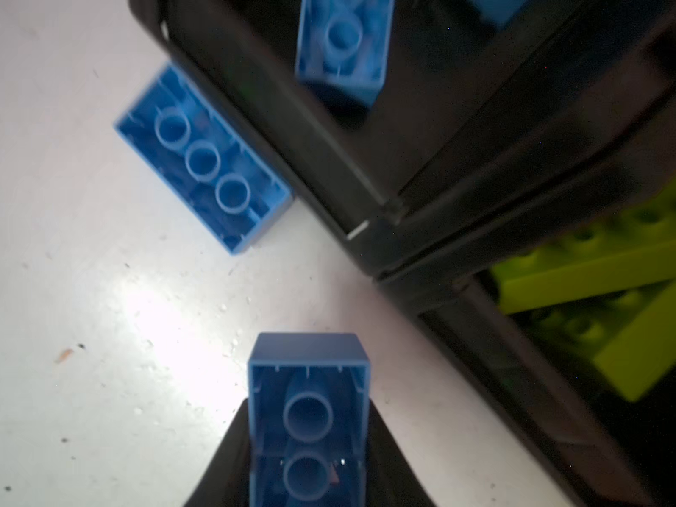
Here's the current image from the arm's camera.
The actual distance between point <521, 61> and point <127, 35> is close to 170mm.
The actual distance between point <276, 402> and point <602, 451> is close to 100mm.
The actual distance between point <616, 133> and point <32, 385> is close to 216mm.
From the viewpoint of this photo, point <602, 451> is 97mm away.
